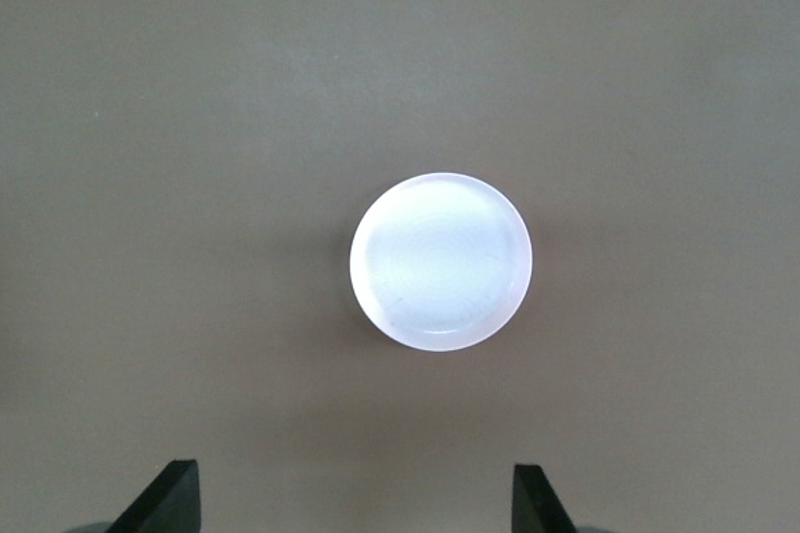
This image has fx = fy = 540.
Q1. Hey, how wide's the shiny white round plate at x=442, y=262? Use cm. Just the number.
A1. 18.6

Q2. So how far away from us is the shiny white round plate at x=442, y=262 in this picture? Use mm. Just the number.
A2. 559

